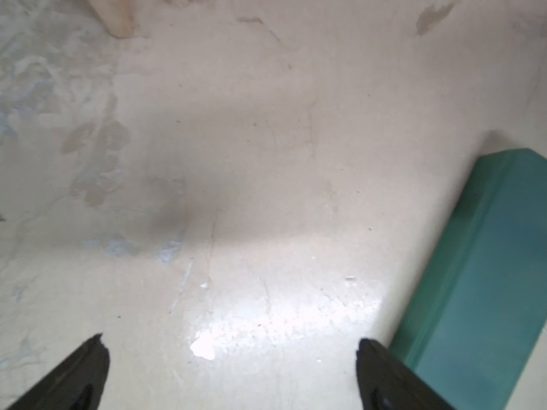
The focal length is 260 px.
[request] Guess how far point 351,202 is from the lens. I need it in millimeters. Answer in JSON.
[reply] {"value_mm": 200}
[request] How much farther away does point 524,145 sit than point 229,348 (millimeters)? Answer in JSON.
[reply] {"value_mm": 44}
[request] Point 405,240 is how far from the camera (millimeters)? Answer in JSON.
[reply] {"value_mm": 210}
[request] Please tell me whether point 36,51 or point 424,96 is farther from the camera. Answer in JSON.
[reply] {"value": "point 424,96"}
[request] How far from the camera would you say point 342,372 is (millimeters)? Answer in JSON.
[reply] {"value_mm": 202}
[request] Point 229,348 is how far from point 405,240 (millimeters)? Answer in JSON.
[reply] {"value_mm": 148}
